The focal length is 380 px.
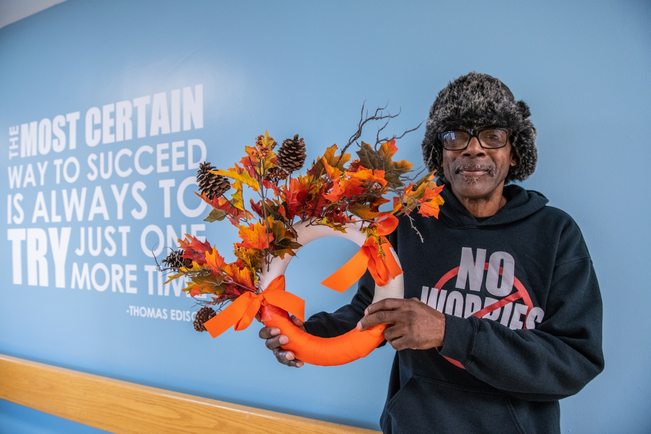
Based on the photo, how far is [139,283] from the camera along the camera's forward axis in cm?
150

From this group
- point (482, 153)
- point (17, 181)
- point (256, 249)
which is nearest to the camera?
point (256, 249)

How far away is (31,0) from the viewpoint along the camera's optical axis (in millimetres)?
1723

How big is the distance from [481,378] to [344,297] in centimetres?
53

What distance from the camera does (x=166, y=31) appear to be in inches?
57.7

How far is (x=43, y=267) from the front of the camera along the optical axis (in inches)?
69.9

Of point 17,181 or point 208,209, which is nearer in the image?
point 208,209

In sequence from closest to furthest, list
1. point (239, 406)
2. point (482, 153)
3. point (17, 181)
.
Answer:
1. point (482, 153)
2. point (239, 406)
3. point (17, 181)

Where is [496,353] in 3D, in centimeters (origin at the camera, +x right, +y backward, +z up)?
(29, -64, -23)

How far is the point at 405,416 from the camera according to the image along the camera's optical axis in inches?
32.8

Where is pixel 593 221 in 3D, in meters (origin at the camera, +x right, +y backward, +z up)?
(0.67, -0.94, -0.01)

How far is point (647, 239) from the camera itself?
2.96ft

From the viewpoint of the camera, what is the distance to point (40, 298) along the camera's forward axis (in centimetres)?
179

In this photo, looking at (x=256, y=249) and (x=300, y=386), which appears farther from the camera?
(x=300, y=386)

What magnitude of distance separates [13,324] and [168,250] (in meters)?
1.15

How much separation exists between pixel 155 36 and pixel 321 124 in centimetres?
84

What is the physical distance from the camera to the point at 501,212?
85cm

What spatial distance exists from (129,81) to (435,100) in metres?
1.29

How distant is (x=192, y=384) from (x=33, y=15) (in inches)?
75.4

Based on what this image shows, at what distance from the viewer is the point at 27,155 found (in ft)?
6.00

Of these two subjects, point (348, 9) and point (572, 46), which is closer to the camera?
point (572, 46)

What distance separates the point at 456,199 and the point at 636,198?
437 millimetres

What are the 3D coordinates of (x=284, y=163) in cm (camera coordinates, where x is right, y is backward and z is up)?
(-7, -61, 9)
